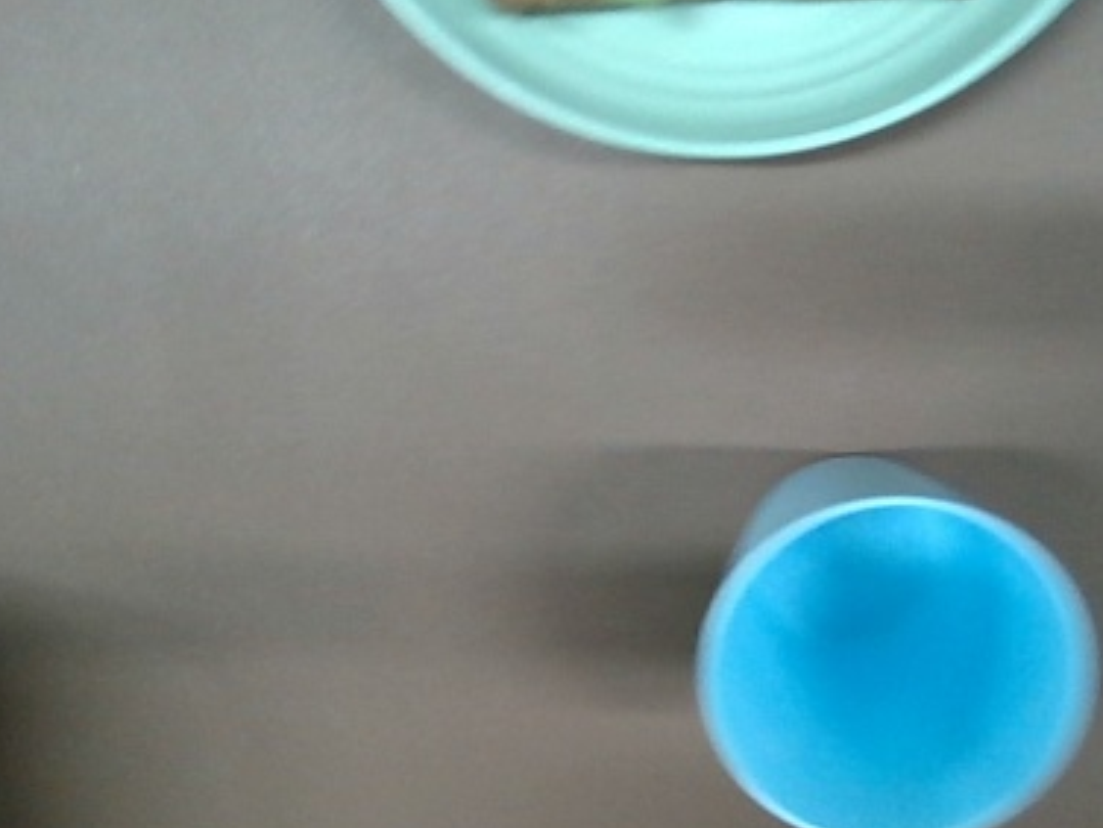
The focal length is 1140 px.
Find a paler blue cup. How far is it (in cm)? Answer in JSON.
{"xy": [896, 647], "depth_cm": 30.5}
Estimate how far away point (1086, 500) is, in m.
0.302
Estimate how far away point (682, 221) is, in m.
0.289
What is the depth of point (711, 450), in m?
0.304
